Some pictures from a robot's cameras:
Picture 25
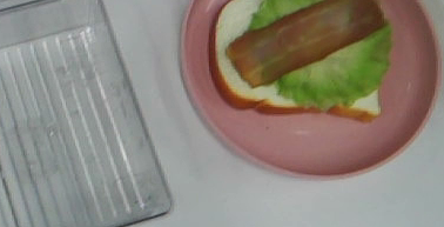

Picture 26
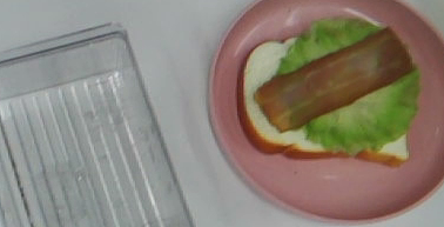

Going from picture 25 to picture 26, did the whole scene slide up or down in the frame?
down

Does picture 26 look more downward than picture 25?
no

